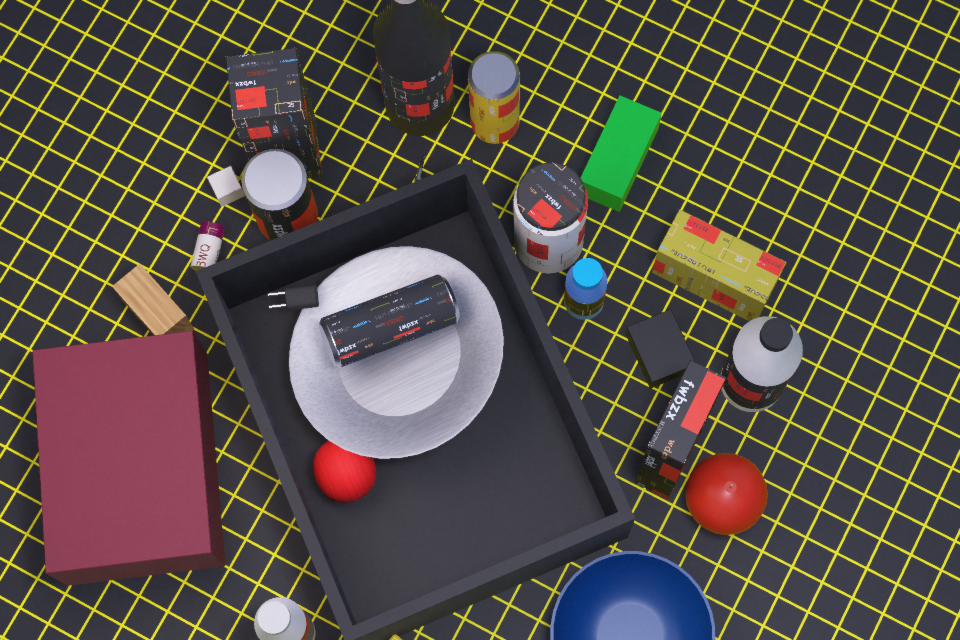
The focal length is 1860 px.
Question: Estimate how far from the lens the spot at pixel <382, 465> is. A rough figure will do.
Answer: 1.9 meters.

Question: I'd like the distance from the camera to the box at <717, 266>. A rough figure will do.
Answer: The box at <717, 266> sits about 1.9 meters away.

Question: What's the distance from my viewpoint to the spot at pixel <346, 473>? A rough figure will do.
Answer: 1.9 meters.

